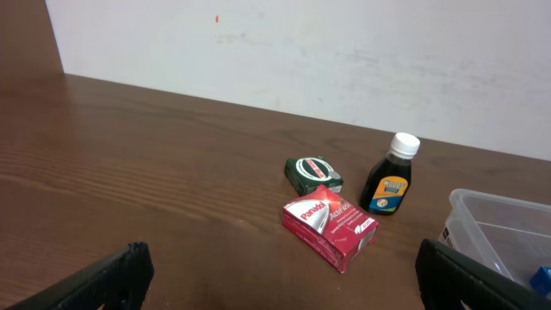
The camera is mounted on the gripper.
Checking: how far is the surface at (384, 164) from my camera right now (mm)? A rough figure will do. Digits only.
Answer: 344
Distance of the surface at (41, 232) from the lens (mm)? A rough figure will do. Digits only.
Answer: 277
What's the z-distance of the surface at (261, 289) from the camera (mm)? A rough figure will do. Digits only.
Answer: 260
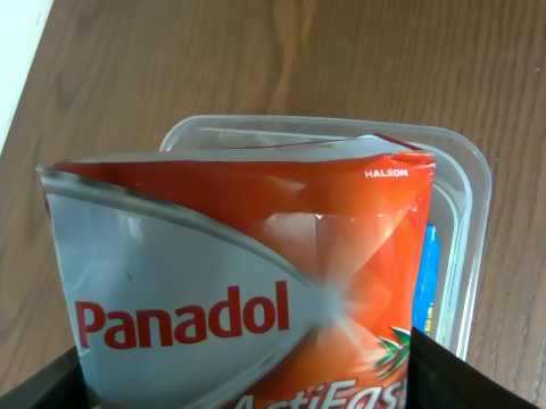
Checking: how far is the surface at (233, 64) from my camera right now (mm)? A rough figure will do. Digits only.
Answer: 294
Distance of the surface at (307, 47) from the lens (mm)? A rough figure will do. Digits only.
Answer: 269
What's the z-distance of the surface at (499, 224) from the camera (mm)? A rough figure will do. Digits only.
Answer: 196
